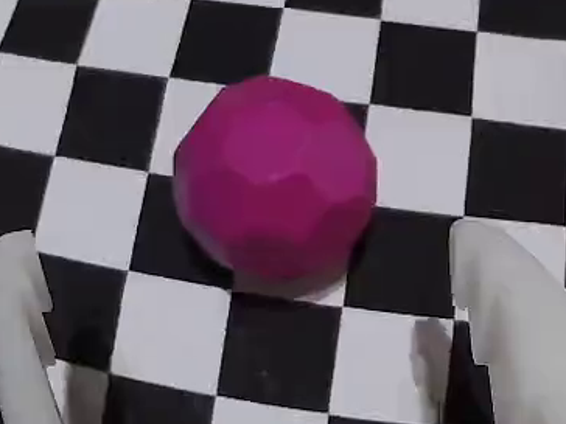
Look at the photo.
Operator: How wide is the pink ball at pixel x=279, y=179, so I know how far to open the claw in inches?
Robot: ~1.3 in
Operator: What's the range from the camera to the pink ball at pixel x=279, y=179 in inches?
Robot: ~5.0 in
